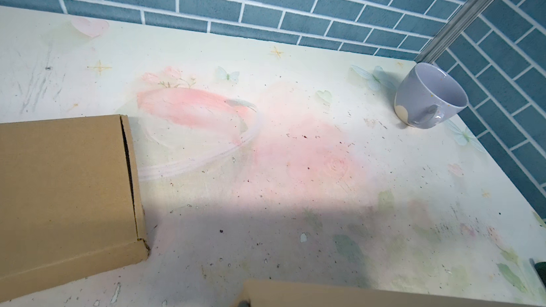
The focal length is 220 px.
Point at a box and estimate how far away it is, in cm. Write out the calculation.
Pixel: (44, 215)
Edges: (33, 122), (45, 288)
Apparent size = √((45 − 33)² + (288 − 122)²) = 166 px
Actual size ≈ 15.0 cm
Distance from the camera = focal length × actual size / apparent size = 220 × 15.0 / 166 = 19.9 cm
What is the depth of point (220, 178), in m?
0.298
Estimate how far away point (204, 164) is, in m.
0.301
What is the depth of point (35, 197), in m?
0.194
